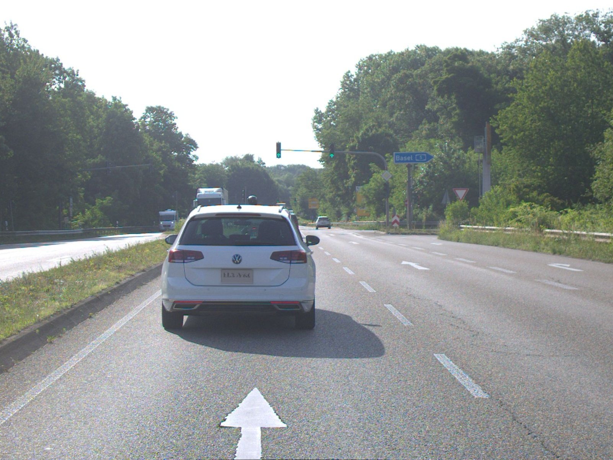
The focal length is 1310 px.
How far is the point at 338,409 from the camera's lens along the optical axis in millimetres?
9753

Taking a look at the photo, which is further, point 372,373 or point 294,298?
point 294,298

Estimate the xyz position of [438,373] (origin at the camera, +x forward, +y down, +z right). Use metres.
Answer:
(11.88, 1.28, 1.19)

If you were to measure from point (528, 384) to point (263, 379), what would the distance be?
89.0 inches

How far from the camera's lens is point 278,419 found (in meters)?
9.17

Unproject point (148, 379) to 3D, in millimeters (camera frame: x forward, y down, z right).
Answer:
(11310, 1279, -1367)

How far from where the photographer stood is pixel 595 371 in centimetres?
1198

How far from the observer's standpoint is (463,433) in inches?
348

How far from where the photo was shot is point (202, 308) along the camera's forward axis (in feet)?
45.2

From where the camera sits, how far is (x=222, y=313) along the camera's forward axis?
13.8m

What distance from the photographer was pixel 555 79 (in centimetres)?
7572

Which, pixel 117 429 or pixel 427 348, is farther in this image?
pixel 427 348

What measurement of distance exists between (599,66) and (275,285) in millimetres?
65189

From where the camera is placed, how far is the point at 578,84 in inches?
2943

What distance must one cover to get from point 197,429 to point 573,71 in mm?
71326

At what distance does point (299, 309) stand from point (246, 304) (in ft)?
1.87

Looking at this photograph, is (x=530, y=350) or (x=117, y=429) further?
(x=530, y=350)

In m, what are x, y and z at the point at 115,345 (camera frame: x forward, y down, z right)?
(13.73, 1.20, -2.00)

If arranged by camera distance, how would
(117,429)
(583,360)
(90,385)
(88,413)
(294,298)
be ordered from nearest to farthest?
(117,429)
(88,413)
(90,385)
(583,360)
(294,298)

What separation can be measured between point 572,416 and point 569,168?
6511cm

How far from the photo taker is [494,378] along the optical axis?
11.5 meters

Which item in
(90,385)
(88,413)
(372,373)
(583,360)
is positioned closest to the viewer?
(88,413)

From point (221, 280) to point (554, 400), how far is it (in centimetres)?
465
